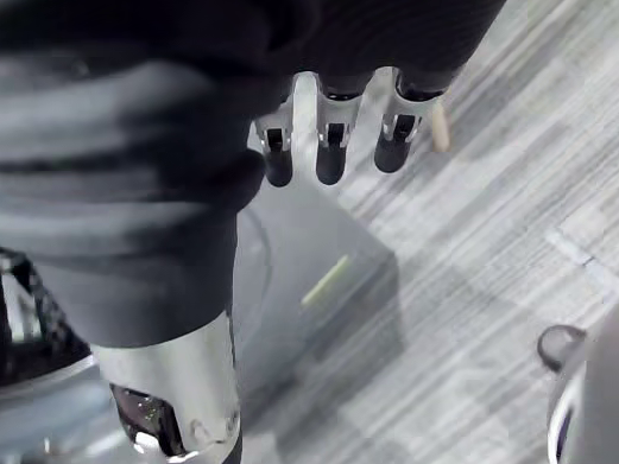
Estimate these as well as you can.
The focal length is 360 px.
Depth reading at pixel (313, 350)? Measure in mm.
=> 682 mm.
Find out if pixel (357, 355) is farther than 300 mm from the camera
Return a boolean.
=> True
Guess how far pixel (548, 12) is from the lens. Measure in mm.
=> 674 mm.
